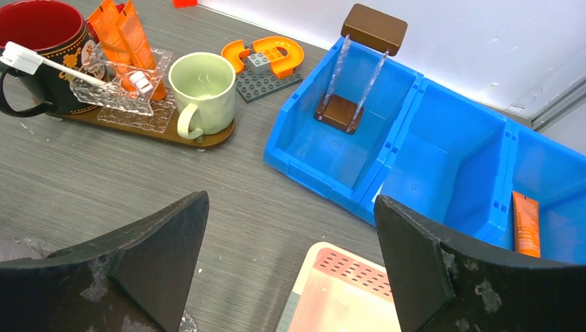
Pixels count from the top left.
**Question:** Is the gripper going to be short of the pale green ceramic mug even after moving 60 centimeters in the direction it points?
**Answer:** Nope

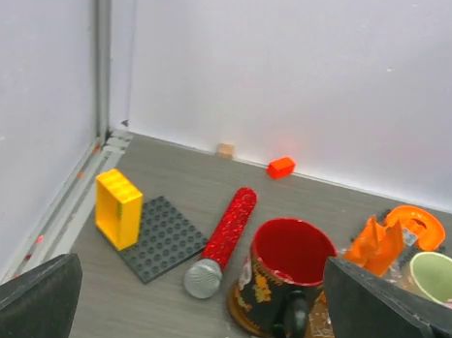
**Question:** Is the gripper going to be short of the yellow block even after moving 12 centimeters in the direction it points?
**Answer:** Yep

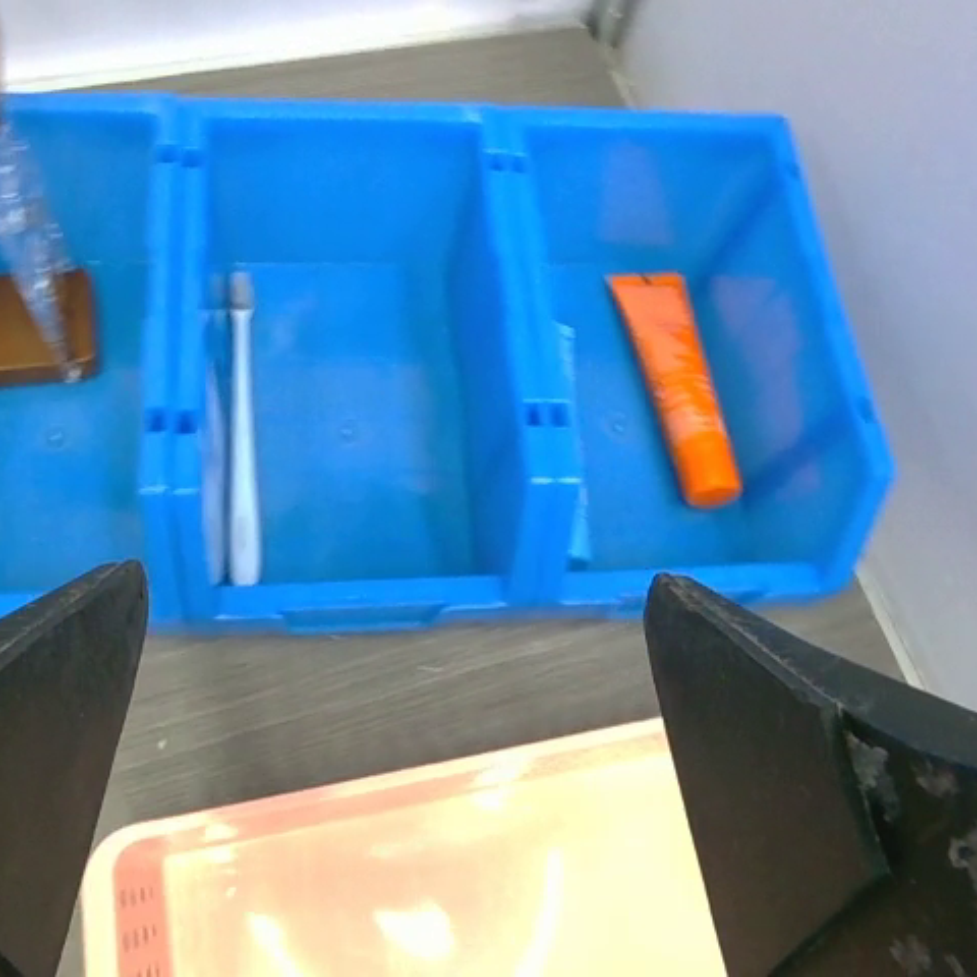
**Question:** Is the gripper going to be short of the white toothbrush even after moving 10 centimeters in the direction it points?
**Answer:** Yep

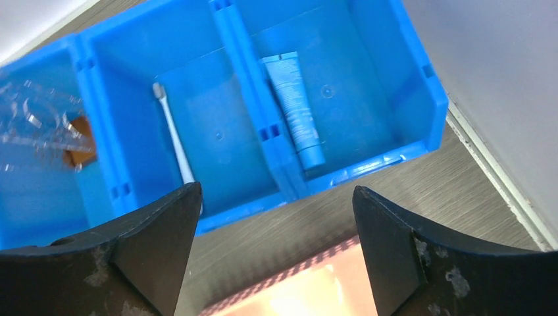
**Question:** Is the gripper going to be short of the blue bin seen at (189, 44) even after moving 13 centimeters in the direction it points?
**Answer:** Yep

